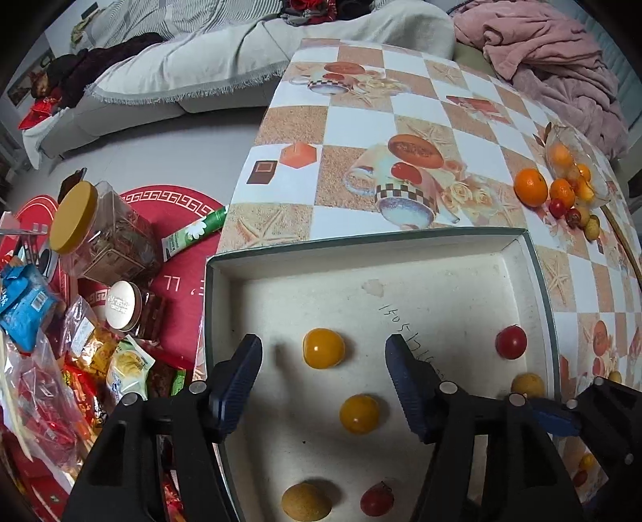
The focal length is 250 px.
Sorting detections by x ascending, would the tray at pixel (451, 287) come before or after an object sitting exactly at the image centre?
after
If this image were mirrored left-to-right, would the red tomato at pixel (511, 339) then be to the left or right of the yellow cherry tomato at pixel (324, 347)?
left
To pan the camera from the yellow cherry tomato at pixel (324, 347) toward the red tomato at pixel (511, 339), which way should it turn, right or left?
right
